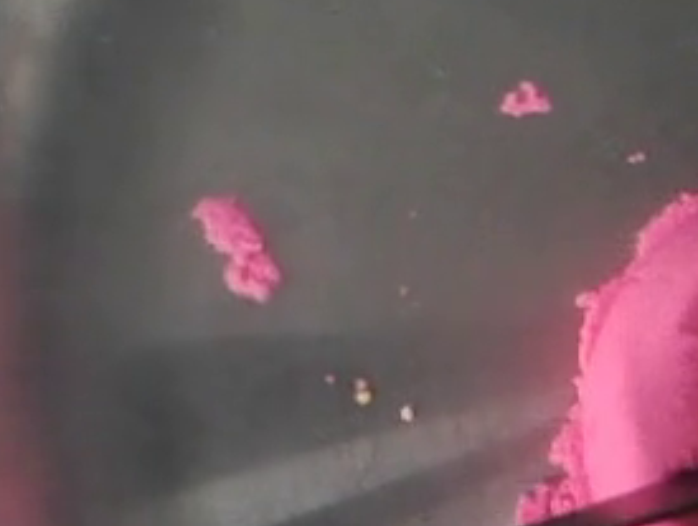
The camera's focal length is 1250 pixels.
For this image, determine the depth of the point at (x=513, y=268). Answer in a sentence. In camera coordinates, the point at (x=513, y=268) has a depth of 16.6 cm.
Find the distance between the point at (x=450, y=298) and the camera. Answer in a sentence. The depth of the point at (x=450, y=298) is 16.6 cm.
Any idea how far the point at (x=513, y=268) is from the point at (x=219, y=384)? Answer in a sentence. The vector from the point at (x=513, y=268) to the point at (x=219, y=384) has a length of 4.2 cm.
